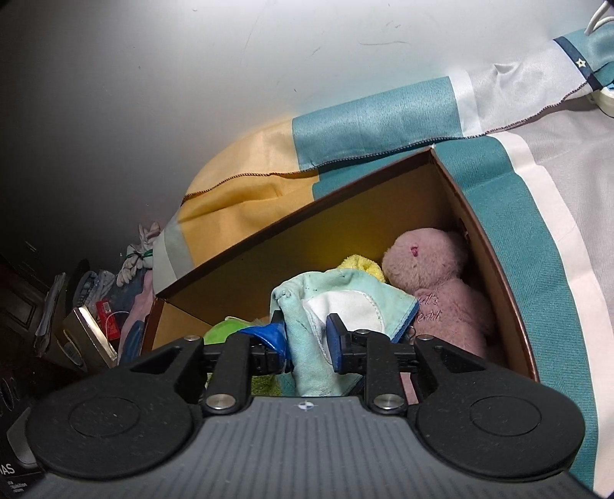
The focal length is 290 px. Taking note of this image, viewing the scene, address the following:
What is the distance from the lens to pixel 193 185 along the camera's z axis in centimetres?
45.1

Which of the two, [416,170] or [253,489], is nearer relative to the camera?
[253,489]

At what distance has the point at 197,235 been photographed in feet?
1.425

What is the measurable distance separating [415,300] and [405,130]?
0.785ft

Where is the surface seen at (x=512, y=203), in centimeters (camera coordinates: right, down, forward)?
(19.0, -4.2, 21.4)

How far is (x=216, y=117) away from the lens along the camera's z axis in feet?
1.374

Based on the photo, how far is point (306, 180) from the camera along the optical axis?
15.90 inches

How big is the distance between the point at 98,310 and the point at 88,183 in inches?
13.68

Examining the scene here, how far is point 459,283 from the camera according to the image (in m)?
0.182

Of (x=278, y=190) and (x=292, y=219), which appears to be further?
(x=278, y=190)

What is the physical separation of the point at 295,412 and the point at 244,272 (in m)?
0.225

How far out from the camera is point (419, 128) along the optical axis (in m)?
0.315

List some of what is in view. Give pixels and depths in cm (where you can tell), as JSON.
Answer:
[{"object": "yellow terry cloth", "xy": [363, 265]}, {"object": "pink plush bear", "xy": [434, 276], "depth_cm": 18.5}, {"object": "mint-green cloth", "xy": [338, 303]}, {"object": "box", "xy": [345, 215], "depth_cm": 21.9}]

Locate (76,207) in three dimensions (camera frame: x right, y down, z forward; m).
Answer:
(-0.709, -0.129, 0.658)

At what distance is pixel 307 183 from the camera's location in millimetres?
403

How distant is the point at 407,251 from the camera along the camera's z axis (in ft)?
0.646

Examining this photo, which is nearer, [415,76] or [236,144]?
[415,76]

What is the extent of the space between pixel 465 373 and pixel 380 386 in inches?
0.93
